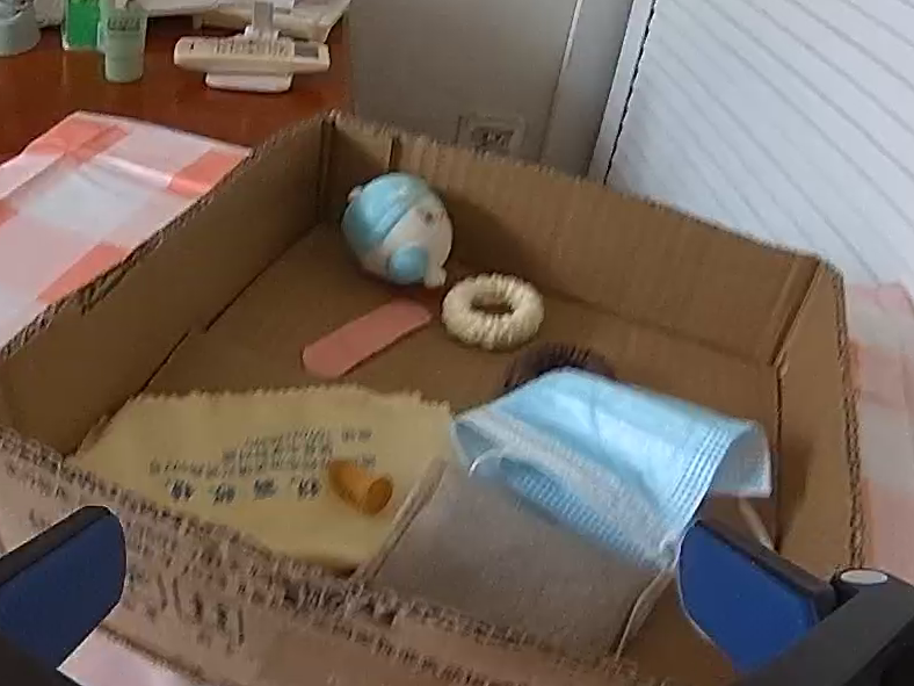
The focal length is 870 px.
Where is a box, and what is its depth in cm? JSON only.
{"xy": [227, 628], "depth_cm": 22.0}
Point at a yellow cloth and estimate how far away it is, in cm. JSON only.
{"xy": [227, 466], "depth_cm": 29.1}
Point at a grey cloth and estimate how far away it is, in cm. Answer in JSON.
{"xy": [506, 547], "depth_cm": 26.4}
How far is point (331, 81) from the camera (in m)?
0.761
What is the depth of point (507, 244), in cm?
41.2
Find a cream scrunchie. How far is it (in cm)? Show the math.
Position in the image: (494, 312)
Opposite edges: (441, 312), (544, 312)
Size in pixels = 544 - 441 = 103 px
Real size ≈ 4.6 cm
Depth = focal length · real size / size in pixels = 870 · 4.6 / 103 = 38.9 cm
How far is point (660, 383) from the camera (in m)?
0.373
